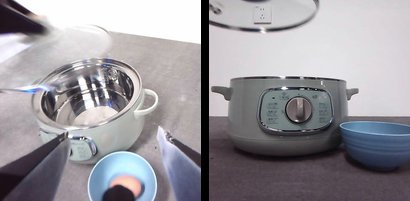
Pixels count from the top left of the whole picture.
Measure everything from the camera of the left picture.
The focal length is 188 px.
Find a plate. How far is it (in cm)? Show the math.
Location: (97, 176)
Endpoints: (89, 176), (156, 176)
Size in the image = 156 - 89 = 67 px
True size ≈ 11.8 cm
Depth = focal length · true size / size in the image = 188 · 11.8 / 67 = 33.1 cm
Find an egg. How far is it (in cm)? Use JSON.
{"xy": [124, 182], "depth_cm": 34.8}
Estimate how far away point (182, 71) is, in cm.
62.9
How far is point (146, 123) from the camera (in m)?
0.49
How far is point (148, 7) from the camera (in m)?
0.76
